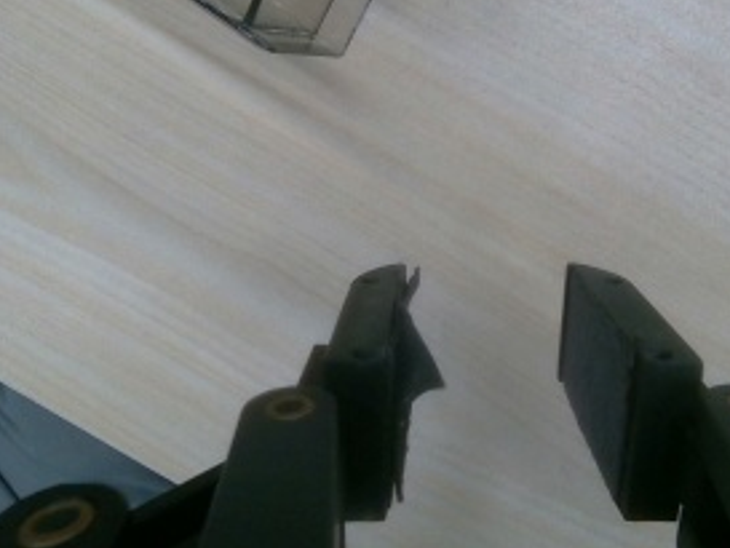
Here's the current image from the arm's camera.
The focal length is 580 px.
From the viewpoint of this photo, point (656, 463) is 7.1 cm away.
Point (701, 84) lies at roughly 12.8 cm from the camera.
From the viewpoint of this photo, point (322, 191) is 15.2 cm away.
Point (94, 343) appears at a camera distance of 17.3 cm.
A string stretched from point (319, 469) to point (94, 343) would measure 13.3 cm.
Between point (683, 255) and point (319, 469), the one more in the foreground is point (319, 469).
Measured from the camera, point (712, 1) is 12.4 cm away.
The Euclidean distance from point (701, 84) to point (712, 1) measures 1.8 cm.
